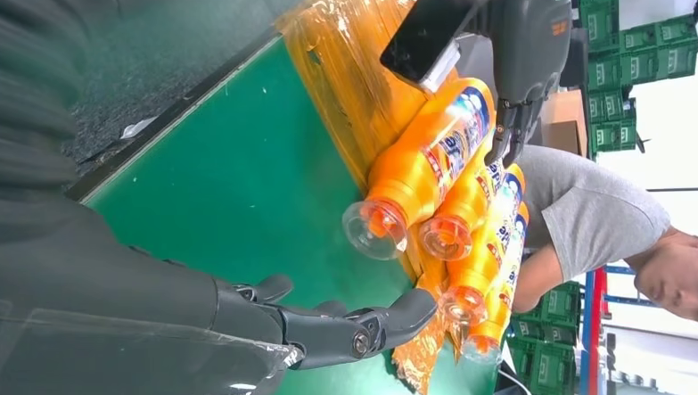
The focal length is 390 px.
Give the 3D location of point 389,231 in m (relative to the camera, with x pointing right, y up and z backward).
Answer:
(0.038, -0.032, -0.364)

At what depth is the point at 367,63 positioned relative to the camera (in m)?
0.406

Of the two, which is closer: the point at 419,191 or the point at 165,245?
the point at 165,245

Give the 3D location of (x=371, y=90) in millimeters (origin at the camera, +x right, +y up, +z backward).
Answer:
(24, 113, -410)

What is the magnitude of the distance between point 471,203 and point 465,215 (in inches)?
0.73

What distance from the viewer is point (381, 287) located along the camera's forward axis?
17.02 inches

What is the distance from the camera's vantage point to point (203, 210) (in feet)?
0.828

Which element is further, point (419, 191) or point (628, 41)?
point (628, 41)

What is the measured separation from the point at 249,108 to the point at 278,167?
0.051 meters

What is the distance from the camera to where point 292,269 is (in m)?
0.320

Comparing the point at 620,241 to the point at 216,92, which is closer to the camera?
the point at 216,92

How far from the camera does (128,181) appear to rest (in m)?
0.214

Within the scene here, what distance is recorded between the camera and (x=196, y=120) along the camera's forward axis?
0.251 metres

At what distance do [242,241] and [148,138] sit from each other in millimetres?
94

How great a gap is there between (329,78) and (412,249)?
0.239 metres

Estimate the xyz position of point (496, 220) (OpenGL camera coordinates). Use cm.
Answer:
(21.5, -3.4, -56.2)

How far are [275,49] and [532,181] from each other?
0.698 metres

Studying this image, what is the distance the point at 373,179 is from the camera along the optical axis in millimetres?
394

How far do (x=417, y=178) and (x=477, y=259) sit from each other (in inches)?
8.40

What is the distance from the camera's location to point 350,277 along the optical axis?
0.386 metres

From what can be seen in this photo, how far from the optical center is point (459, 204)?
17.87 inches

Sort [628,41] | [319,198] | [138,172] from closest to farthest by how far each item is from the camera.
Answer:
[138,172] < [319,198] < [628,41]

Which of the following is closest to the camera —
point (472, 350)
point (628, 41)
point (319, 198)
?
point (319, 198)
